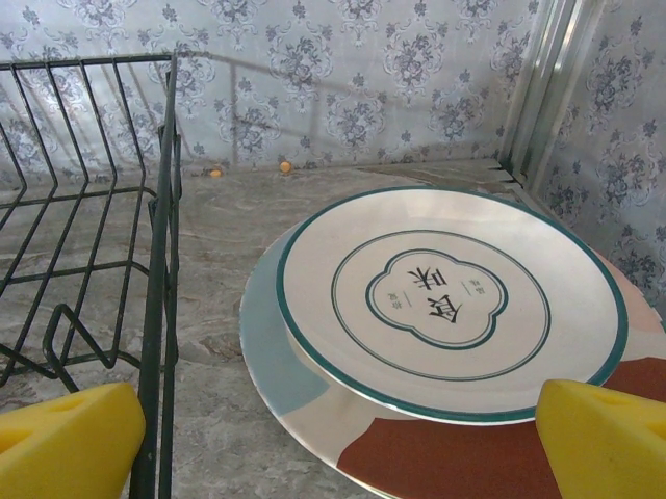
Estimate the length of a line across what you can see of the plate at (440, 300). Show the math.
Real size ≈ 18.8 cm
Opposite edges: (277, 282), (626, 330)
Size in the image = √((626 - 277)² + (330 - 282)²) = 352 px
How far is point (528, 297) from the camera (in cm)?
25.1
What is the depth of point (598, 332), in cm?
21.4
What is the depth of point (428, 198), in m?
0.317
